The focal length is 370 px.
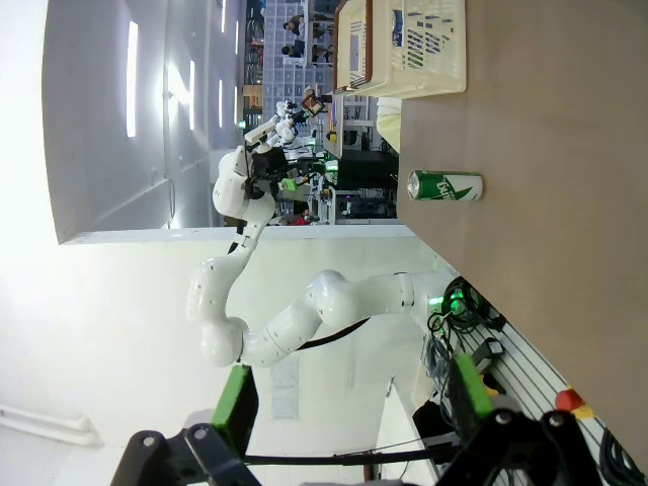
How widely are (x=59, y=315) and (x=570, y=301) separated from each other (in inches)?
95.43

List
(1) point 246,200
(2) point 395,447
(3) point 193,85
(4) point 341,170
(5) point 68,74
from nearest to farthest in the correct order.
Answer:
(1) point 246,200 → (2) point 395,447 → (5) point 68,74 → (4) point 341,170 → (3) point 193,85

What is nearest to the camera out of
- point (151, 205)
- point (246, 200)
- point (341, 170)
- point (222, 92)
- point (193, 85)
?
point (246, 200)

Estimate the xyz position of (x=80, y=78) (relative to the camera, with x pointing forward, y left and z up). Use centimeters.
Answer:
(178.0, 158.9, 110.4)

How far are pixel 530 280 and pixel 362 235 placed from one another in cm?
143.4

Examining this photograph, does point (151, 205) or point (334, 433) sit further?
point (151, 205)

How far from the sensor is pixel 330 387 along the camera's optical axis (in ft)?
7.225

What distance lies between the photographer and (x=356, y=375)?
7.205 ft

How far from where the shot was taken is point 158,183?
3.349m

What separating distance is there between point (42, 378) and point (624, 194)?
299.9 centimetres

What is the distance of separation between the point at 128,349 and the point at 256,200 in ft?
5.224

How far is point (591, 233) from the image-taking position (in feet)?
1.148

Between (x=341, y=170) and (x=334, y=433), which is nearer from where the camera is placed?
(x=334, y=433)

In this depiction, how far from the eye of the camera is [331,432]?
2.342 m

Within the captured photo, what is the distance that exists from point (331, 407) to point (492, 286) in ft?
6.429

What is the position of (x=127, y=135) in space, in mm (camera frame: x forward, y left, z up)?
(2598, 1655, 951)

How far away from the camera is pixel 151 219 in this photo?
10.357 feet

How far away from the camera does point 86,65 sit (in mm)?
1825

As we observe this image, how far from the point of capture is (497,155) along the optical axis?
536 millimetres

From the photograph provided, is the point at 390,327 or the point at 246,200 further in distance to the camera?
the point at 390,327

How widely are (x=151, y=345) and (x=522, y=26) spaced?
7.218ft

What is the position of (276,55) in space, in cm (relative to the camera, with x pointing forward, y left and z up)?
(524.9, 82.9, 312.1)

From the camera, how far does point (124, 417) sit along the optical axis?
6.838ft
